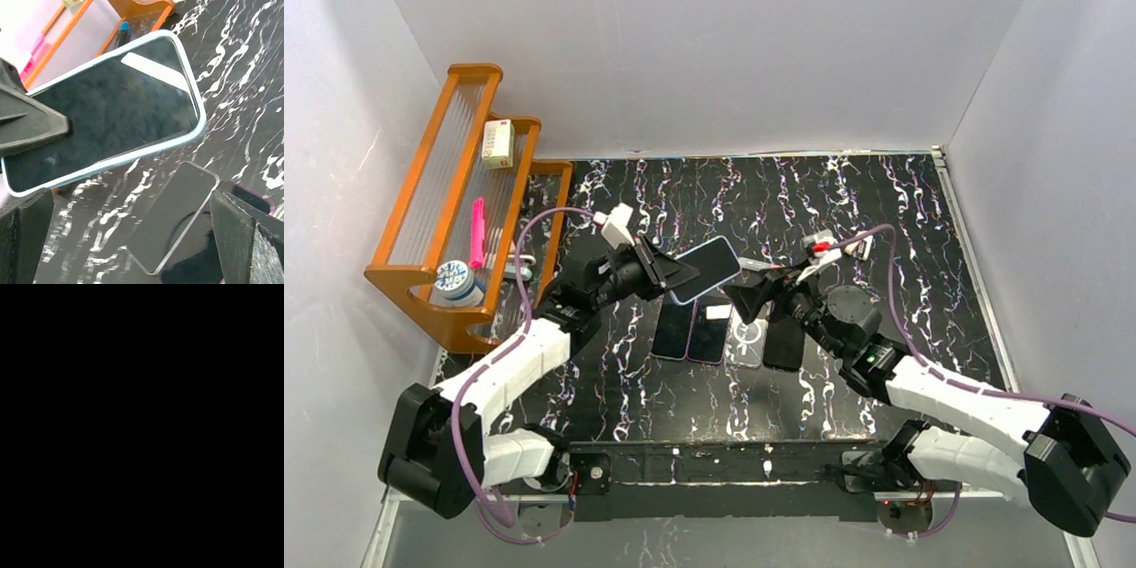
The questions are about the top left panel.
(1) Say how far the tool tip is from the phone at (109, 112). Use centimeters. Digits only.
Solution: 6.4
